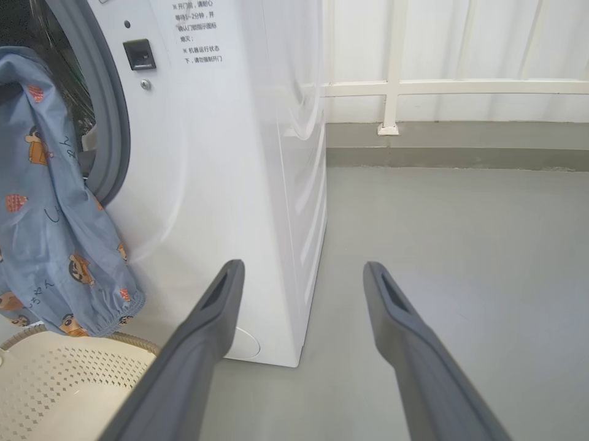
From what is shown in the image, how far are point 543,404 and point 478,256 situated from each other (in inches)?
11.55

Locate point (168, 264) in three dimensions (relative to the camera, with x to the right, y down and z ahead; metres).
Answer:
(-0.149, 0.052, 0.351)

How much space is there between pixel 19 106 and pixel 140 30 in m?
0.167

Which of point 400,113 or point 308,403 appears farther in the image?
point 400,113

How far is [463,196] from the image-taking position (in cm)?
79.6

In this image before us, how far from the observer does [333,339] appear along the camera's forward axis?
0.507m

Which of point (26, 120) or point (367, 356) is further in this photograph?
point (367, 356)

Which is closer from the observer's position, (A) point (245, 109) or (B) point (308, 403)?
(A) point (245, 109)

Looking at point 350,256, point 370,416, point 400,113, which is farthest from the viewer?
point 400,113

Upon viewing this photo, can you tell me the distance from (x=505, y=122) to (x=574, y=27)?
303mm

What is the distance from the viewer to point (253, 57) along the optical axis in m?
0.213

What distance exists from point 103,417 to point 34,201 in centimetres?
34.0

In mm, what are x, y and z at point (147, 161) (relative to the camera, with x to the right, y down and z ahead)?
(-144, -58, 291)

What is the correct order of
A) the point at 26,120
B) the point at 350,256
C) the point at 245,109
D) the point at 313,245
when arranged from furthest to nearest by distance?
1. the point at 350,256
2. the point at 313,245
3. the point at 26,120
4. the point at 245,109

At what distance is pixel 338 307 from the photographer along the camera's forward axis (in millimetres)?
557

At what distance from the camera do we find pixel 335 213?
782mm

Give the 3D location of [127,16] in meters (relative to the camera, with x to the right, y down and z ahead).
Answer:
(-0.124, -0.151, 0.215)

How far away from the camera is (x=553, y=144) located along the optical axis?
86.1 centimetres

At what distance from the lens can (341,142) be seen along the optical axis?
38.13 inches

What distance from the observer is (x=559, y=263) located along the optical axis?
593mm

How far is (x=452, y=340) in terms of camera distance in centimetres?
48.9

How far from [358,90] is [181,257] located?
79.4 centimetres

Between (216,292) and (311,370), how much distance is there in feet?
1.457
